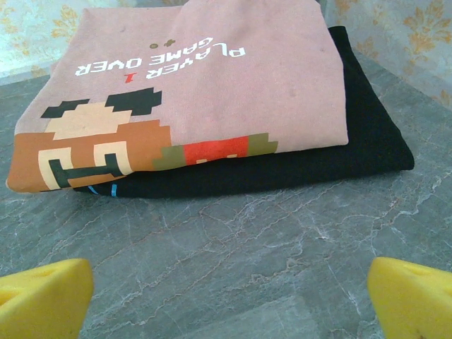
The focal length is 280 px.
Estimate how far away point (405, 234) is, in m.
0.170
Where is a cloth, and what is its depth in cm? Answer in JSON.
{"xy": [162, 88], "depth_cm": 19.5}
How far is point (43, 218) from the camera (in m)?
0.203
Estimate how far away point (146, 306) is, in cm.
15.5
